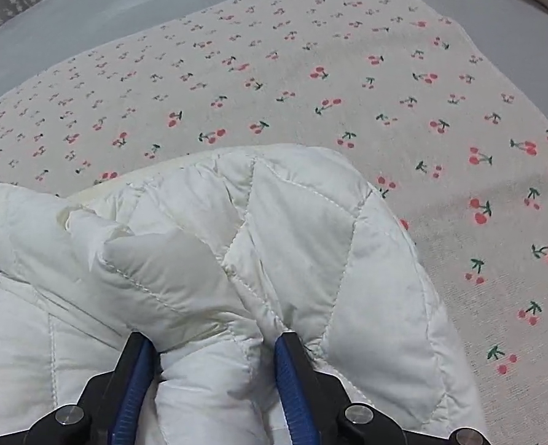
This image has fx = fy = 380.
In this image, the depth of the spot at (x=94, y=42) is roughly 0.461 meters.
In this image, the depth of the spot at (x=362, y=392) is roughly 0.109 meters.
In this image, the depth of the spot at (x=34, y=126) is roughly 0.336 meters.
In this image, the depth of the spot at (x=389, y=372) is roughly 0.104 meters.
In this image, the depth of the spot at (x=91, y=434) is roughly 0.064 meters.
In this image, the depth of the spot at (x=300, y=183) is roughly 0.126 meters.
